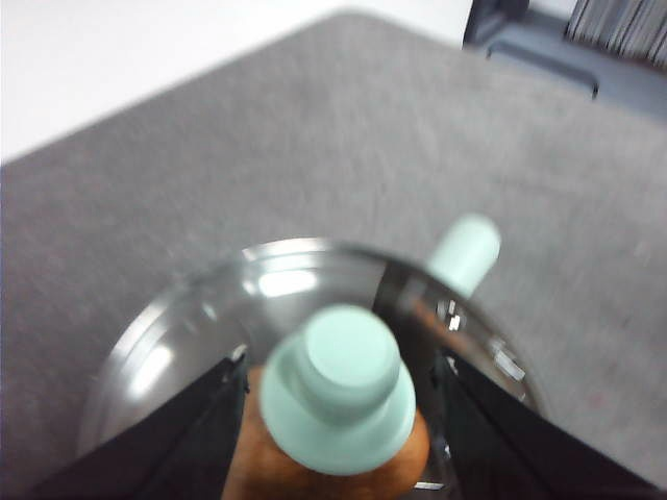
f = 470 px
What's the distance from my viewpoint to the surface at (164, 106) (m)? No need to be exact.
0.53 meters

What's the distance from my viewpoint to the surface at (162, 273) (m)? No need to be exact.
0.38 meters

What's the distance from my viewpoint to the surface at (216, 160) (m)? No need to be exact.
0.48 meters

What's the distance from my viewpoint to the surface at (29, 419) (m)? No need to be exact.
0.29 meters

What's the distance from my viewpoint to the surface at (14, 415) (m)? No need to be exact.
0.29 meters

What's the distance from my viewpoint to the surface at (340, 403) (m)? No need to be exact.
0.13 meters

